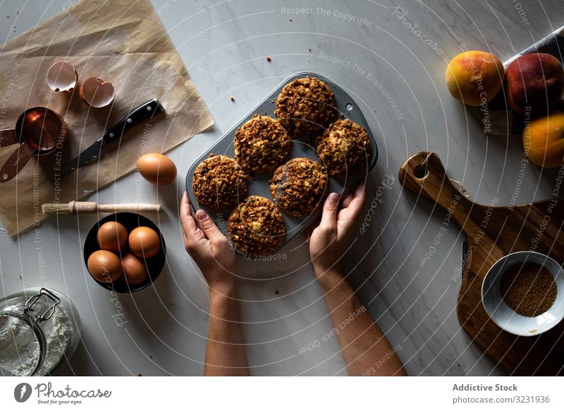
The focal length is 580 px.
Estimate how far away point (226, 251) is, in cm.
82.9
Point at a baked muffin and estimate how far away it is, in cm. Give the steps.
Location: (256, 227)
Edge pixels: (250, 196), (262, 256)
Apparent size = sqrt((262 - 250)**2 + (256 - 196)**2) = 61 px
Actual size ~ 8.6 cm
Distance = focal length * actual size / apparent size = 580 * 8.6 / 61 = 81.8 cm
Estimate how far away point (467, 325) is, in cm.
84.6
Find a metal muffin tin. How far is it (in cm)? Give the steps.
Location: (296, 151)
Edge pixels: (194, 210), (361, 111)
Apparent size = sqrt((361 - 194)**2 + (210 - 111)**2) = 194 px
Actual size ~ 27.6 cm
Distance = focal length * actual size / apparent size = 580 * 27.6 / 194 = 82.5 cm
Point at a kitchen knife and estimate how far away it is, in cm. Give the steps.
Location: (114, 134)
Edge pixels: (60, 174), (158, 102)
Apparent size = sqrt((158 - 60)**2 + (174 - 102)**2) = 122 px
Actual size ~ 17.8 cm
Distance = focal length * actual size / apparent size = 580 * 17.8 / 122 = 84.6 cm
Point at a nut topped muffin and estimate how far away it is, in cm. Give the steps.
Location: (305, 106)
Edge pixels: (282, 125), (328, 87)
Apparent size = sqrt((328 - 282)**2 + (125 - 87)**2) = 60 px
Actual size ~ 8.3 cm
Distance = focal length * actual size / apparent size = 580 * 8.3 / 60 = 80.2 cm
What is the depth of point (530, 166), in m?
0.87
